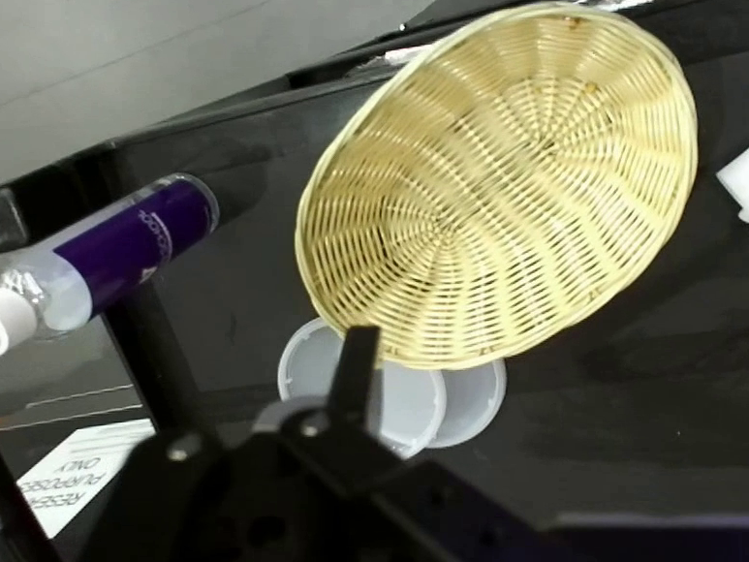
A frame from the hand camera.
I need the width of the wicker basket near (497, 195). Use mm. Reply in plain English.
The width of the wicker basket near (497, 195) is 164 millimetres.

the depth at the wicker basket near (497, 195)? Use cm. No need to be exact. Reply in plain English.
The camera sees the wicker basket near (497, 195) at a depth of 43 centimetres.

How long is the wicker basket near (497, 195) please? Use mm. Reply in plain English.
Measured along its longest side, the wicker basket near (497, 195) is about 239 millimetres.

